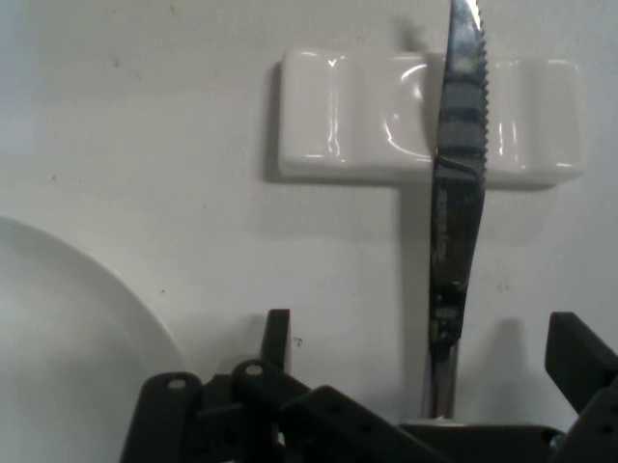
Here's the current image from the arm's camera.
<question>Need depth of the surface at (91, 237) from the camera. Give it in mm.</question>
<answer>207 mm</answer>
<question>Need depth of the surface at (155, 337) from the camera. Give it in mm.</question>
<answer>189 mm</answer>
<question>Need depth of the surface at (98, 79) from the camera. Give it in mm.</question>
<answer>209 mm</answer>
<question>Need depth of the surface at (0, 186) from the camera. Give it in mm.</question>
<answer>206 mm</answer>
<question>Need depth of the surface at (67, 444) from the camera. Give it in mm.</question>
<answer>202 mm</answer>
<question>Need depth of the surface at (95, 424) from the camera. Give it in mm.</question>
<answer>201 mm</answer>
